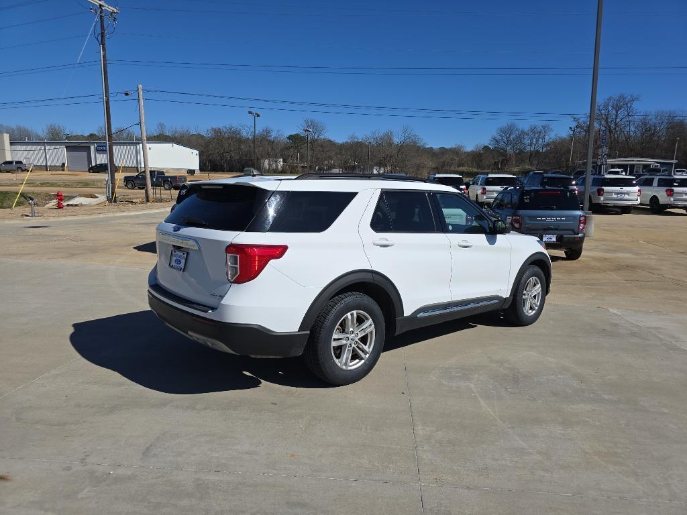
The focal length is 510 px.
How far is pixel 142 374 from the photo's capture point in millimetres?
4609

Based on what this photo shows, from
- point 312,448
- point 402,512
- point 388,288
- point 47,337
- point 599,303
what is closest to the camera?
point 402,512

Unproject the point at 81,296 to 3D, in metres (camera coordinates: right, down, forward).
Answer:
(-3.80, 0.56, 7.41)

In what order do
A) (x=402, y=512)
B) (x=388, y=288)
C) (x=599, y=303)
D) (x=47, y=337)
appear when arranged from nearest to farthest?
(x=402, y=512) → (x=388, y=288) → (x=47, y=337) → (x=599, y=303)

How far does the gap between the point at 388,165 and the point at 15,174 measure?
165ft

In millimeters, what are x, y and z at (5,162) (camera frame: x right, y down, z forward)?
(-50207, -14110, 75938)

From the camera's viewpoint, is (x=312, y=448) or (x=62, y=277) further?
(x=62, y=277)

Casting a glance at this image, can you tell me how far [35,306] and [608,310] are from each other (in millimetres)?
7826

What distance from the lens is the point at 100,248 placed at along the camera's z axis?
12.2 meters

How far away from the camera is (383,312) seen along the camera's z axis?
4699mm

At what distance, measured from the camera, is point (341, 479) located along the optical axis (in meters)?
3.08

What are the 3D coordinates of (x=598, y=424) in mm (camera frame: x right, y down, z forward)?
(1910, 1247, 3822)

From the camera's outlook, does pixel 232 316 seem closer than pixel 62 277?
Yes

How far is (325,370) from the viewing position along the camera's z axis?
4168 mm

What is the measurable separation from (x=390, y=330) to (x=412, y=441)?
1338 mm

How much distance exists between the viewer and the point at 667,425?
382 cm

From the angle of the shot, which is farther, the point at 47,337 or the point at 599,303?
the point at 599,303

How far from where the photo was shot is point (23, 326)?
233 inches

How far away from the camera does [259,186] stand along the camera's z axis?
4016 millimetres

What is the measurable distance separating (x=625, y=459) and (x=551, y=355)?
196 centimetres

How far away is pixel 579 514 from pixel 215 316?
2651 mm

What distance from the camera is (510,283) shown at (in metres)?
5.92

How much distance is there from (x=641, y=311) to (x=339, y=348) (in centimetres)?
508
